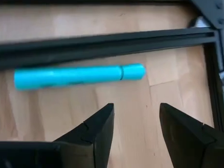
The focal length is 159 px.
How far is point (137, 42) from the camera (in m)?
0.166
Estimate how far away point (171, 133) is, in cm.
8.7
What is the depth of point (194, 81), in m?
0.219
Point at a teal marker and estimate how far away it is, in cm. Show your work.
Location: (79, 76)
Edges: (14, 79), (145, 72)
Apparent size = √((145 − 14)² + (79 − 72)²) = 131 px
Real size ≈ 12.1 cm
Distance from the camera = focal length × real size ÷ apparent size = 159 × 12.1 ÷ 131 = 14.7 cm
